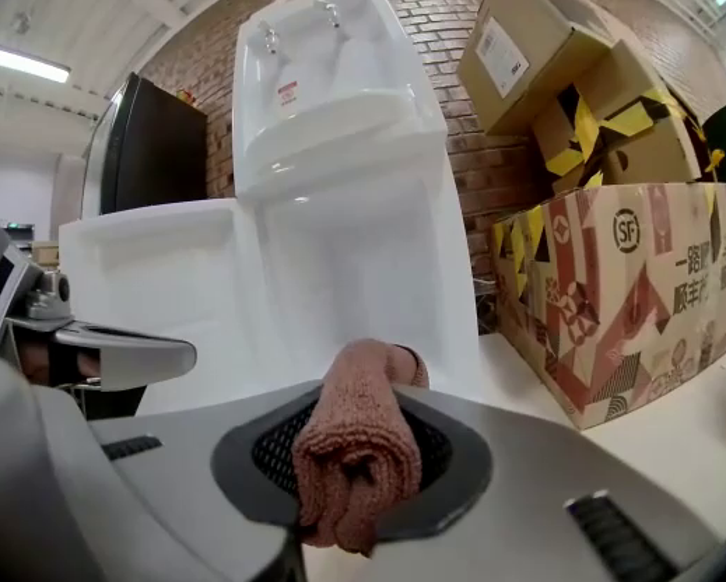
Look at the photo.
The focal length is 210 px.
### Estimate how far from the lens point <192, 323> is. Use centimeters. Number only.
26.6

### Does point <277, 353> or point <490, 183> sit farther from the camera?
point <490, 183>

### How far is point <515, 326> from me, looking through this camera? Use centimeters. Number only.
43.9

